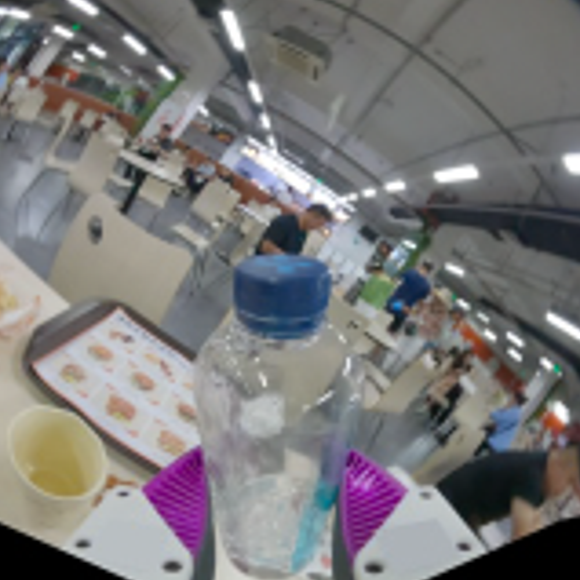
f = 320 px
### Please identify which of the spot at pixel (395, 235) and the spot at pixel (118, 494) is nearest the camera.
spot at pixel (118, 494)

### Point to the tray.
(118, 373)

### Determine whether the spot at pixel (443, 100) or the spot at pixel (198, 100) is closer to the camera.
spot at pixel (443, 100)

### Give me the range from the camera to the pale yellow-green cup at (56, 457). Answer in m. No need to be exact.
0.2

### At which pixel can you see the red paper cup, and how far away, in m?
Not visible.

